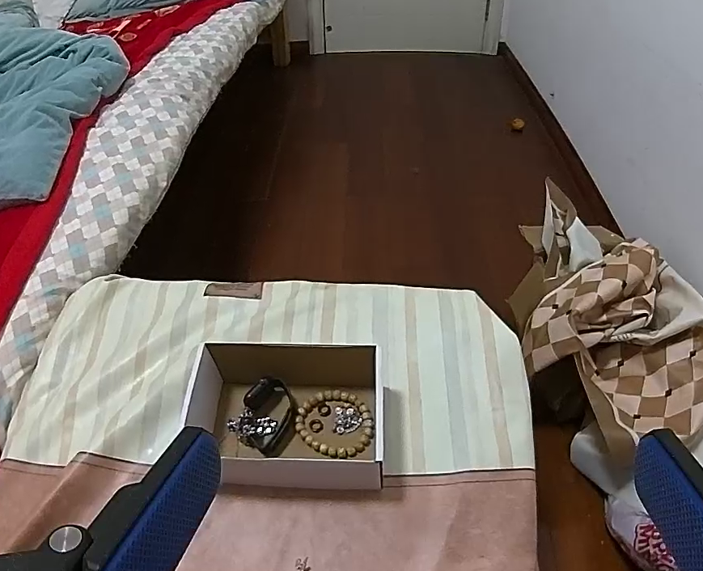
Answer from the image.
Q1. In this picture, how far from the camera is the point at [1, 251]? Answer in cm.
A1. 61.9 centimeters.

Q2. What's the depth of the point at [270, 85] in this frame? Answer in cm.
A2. 206.2 centimeters.

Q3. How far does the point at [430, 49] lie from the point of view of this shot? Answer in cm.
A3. 227.5 centimeters.

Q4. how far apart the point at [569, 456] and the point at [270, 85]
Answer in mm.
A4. 1879 millimeters.

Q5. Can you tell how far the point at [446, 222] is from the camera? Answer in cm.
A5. 138.5 centimeters.

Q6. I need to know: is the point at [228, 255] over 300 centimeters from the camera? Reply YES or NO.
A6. NO.

